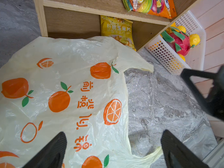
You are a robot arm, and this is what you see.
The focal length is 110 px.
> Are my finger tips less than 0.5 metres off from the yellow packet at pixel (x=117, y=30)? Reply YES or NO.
YES.
